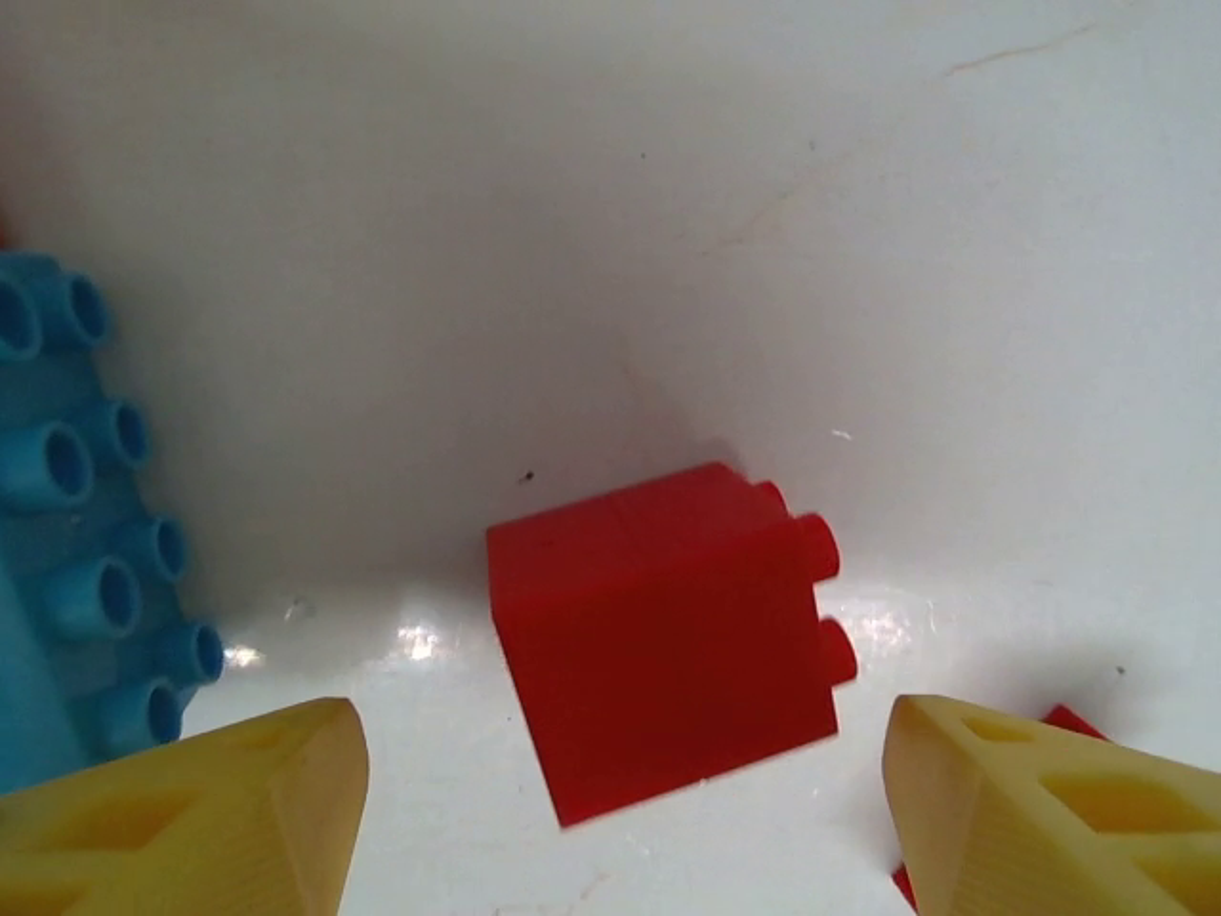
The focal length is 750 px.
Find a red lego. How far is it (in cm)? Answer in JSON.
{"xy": [672, 653], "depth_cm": 9.1}
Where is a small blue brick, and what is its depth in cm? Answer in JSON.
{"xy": [103, 663], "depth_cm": 8.8}
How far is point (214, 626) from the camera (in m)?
0.11
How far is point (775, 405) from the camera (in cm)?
11.9
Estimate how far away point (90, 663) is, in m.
0.09
